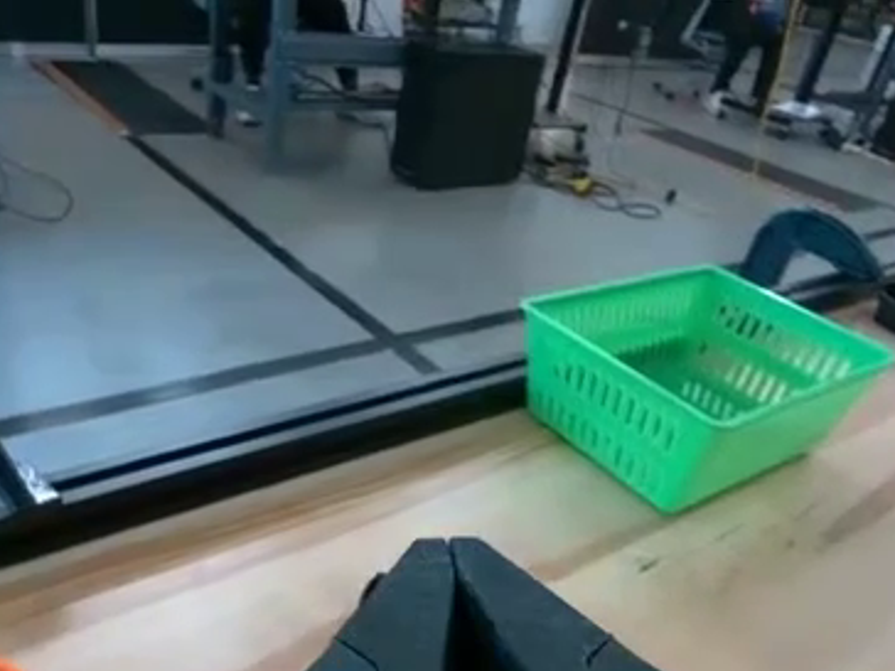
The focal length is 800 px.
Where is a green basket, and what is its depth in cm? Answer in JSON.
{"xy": [697, 379], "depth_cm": 43.8}
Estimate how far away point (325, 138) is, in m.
3.951
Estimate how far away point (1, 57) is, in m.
4.437
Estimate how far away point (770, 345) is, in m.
0.415
